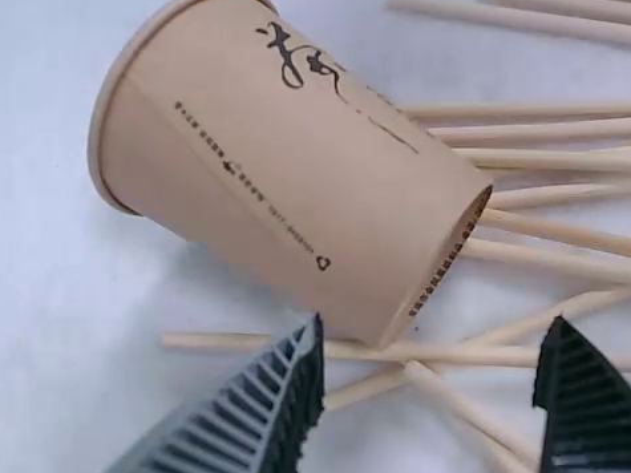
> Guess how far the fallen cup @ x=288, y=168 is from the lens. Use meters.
In camera coordinates, the fallen cup @ x=288, y=168 has a depth of 0.121 meters.
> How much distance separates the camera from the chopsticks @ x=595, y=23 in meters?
From the viewpoint of this photo, the chopsticks @ x=595, y=23 is 0.178 meters away.
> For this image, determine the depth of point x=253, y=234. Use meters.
The z-distance from the camera to point x=253, y=234 is 0.127 meters.
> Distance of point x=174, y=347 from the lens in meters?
The z-distance from the camera to point x=174, y=347 is 0.184 meters.
